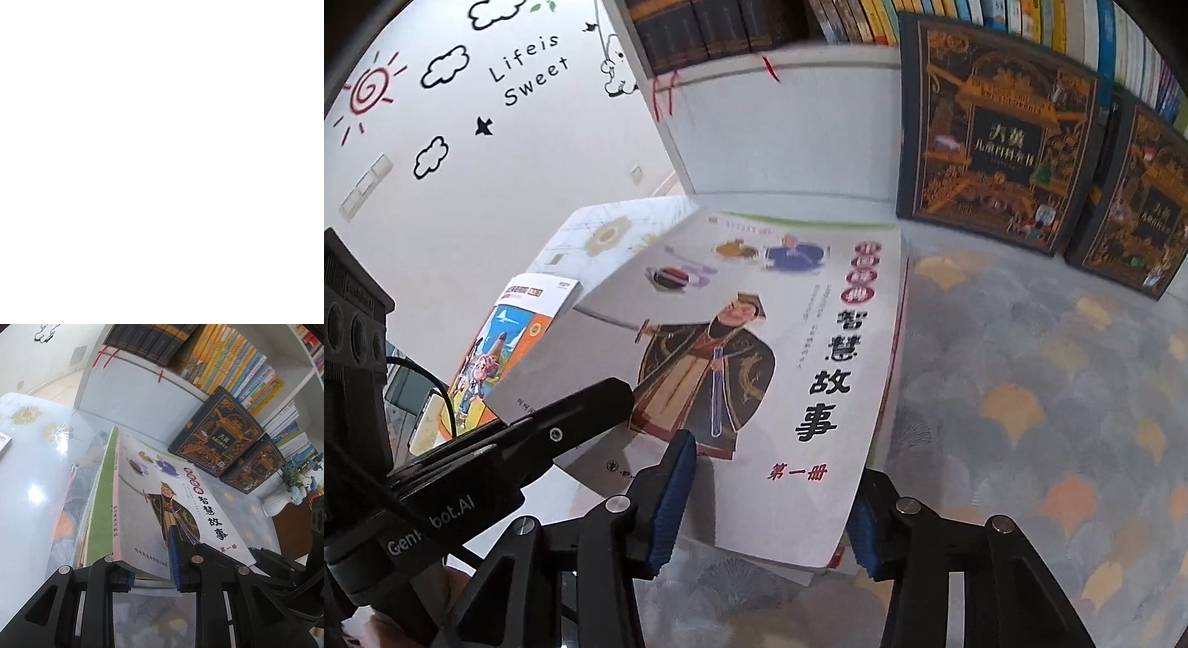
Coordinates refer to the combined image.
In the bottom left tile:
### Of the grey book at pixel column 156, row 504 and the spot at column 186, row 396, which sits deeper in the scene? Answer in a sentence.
That would be the spot at column 186, row 396.

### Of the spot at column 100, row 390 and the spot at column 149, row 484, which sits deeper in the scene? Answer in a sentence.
That would be the spot at column 100, row 390.

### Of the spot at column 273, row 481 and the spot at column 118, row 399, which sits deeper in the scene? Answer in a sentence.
That would be the spot at column 273, row 481.

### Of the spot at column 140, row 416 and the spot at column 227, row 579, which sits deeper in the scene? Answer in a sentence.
That would be the spot at column 140, row 416.

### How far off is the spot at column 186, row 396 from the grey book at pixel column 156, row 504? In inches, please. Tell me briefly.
Close to 11.5 inches.

